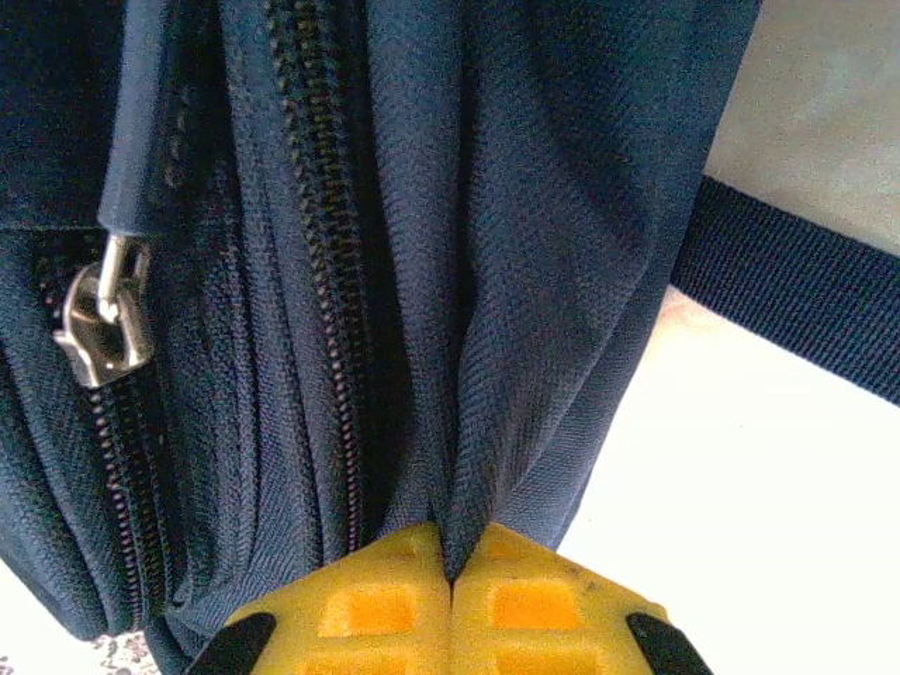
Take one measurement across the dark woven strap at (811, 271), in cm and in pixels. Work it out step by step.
Real size ≈ 2.3 cm
Edges: (776, 343), (832, 231)
Size in the image = √((832 - 776)² + (343 - 231)²) = 125 px
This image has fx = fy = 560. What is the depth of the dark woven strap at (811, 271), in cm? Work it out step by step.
Distance from the camera = focal length × real size / size in the image = 560 × 2.3 / 125 = 10.3 cm
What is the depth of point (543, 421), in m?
0.087
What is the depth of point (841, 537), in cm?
11.8
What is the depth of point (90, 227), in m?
0.083
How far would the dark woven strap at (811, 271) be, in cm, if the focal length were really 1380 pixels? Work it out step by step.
Distance from the camera = focal length × real size / size in the image = 1380 × 2.3 / 125 = 25.4 cm
